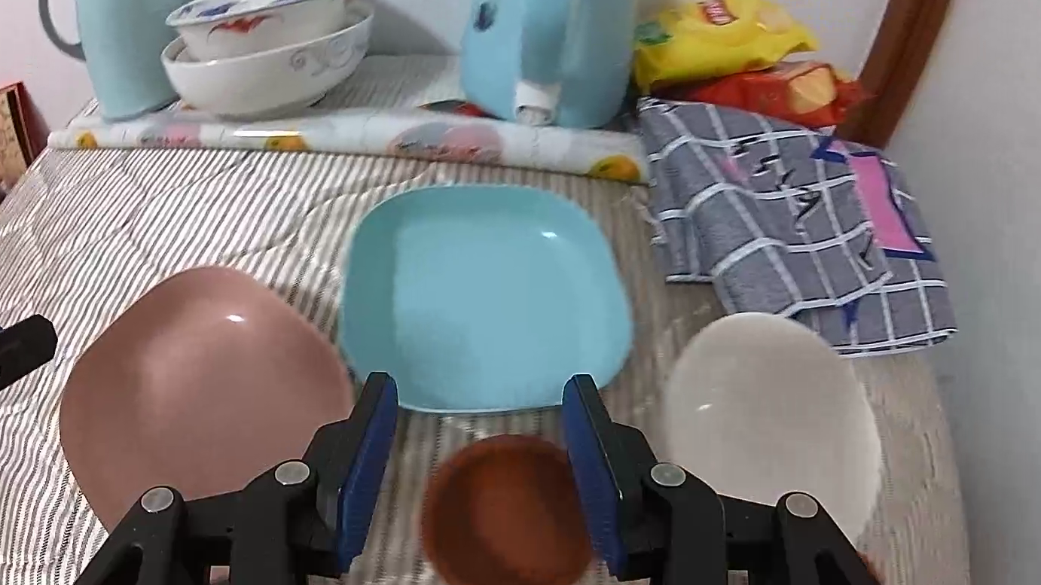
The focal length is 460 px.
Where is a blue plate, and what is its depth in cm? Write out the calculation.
Pixel: (480, 296)
Edge pixels: (343, 298), (626, 298)
Size in the image = 626 - 343 = 283 px
Actual size ≈ 14.3 cm
Depth = focal length · actual size / size in the image = 460 · 14.3 / 283 = 23.2 cm
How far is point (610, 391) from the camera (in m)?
0.23
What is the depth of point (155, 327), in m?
0.20
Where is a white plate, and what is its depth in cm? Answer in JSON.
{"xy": [770, 415], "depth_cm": 19.3}
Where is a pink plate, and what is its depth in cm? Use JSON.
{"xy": [209, 385], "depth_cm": 20.1}
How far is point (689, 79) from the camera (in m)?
0.35
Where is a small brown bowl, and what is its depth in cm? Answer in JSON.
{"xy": [502, 520], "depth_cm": 17.9}
